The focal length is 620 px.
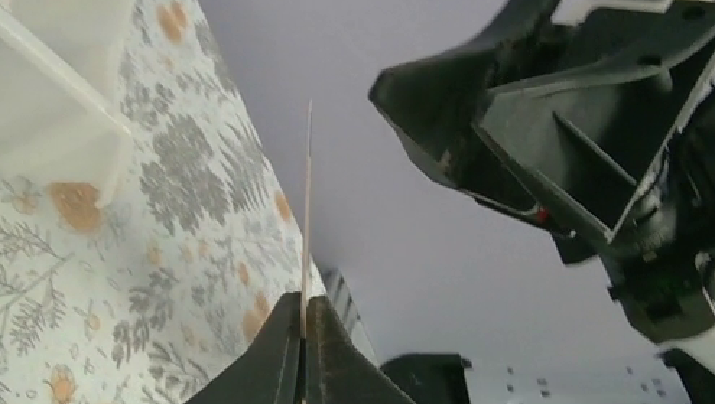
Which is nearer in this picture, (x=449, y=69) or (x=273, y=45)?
(x=449, y=69)

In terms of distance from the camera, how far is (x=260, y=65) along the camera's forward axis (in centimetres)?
76.1

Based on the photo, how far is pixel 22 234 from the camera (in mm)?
316

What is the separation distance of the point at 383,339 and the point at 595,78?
2.282ft

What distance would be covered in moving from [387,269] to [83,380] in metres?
0.55

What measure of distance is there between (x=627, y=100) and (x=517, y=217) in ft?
0.21

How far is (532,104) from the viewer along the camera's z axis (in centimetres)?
20.6

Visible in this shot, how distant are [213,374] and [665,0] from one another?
1.194 ft

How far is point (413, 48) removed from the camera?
0.74 metres

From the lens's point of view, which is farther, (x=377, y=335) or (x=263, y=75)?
(x=377, y=335)

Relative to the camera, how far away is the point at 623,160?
0.24 meters

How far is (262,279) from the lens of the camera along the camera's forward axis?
0.60 meters

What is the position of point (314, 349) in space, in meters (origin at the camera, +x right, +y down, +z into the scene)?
(-0.007, 0.024, 0.101)

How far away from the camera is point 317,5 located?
73.7cm

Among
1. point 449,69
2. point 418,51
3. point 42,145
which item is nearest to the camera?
point 449,69

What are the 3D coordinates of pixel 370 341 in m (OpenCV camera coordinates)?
(0.017, 0.197, 0.875)

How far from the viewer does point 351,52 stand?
2.463ft

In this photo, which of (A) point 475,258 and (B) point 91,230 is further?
(A) point 475,258

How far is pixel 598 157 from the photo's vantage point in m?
0.23

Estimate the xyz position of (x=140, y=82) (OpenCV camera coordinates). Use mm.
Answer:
(-178, -98, 501)

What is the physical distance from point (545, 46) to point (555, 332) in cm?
62.5

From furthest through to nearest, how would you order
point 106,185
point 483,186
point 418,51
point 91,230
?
point 418,51, point 91,230, point 106,185, point 483,186

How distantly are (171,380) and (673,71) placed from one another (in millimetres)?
331
